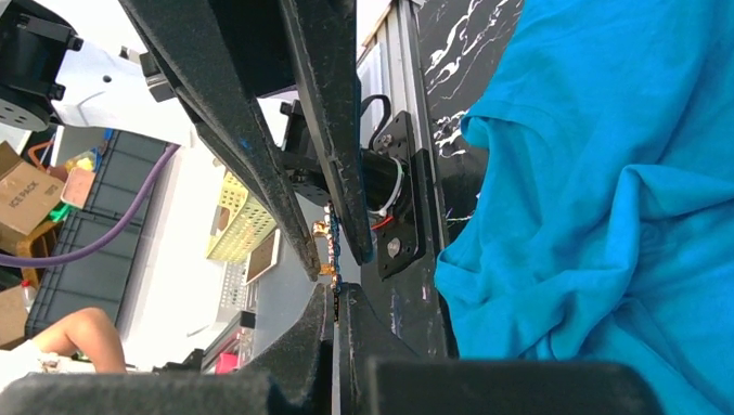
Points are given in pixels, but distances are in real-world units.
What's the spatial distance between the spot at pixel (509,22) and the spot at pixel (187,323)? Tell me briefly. Looks like 1345 mm.
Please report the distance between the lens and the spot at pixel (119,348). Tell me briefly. Maybe 945 mm.
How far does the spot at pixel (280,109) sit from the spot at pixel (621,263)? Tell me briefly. About 317 mm apart.
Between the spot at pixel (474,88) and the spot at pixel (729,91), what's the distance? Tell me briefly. Estimated: 231 mm.
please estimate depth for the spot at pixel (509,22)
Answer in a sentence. It's 441 mm away.
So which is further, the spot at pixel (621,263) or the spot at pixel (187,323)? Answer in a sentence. The spot at pixel (187,323) sits farther back.
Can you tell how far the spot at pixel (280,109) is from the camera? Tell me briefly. 439 mm.
